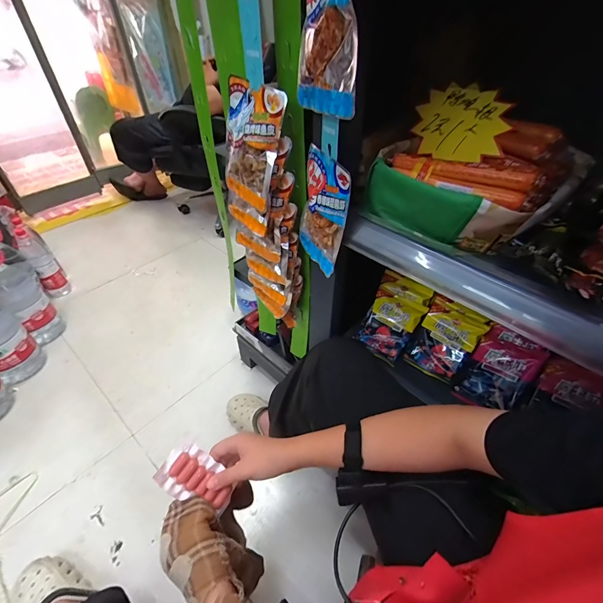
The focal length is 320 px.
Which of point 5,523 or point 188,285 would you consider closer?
point 5,523

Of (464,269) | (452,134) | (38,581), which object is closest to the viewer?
(464,269)

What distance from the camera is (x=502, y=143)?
0.401 m

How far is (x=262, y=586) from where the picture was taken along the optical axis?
2.419 ft

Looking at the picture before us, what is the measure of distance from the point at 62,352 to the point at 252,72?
1270mm

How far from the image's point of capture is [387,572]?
1.337 ft

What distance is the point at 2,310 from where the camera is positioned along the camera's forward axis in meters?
1.098

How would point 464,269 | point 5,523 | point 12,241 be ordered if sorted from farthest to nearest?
point 12,241 > point 5,523 > point 464,269

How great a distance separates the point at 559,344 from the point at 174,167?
1879mm

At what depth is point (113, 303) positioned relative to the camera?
1416 mm

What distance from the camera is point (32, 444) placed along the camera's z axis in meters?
0.973

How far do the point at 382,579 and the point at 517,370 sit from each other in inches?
15.24

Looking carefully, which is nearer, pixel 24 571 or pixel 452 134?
pixel 452 134

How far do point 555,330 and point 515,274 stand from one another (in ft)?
0.235

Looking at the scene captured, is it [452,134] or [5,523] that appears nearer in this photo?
[452,134]

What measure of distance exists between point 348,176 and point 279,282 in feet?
0.949

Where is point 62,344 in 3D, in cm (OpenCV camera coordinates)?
(-93.5, 17.2, 125.0)

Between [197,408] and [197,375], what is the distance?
0.127m

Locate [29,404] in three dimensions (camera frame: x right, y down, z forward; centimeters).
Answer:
(-91.7, 34.8, 107.3)

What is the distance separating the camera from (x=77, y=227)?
6.126 feet

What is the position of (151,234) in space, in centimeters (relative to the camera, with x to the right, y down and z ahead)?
(-86.1, -38.4, 184.4)

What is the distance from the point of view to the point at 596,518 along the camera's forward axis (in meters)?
0.223

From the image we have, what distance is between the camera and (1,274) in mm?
1098
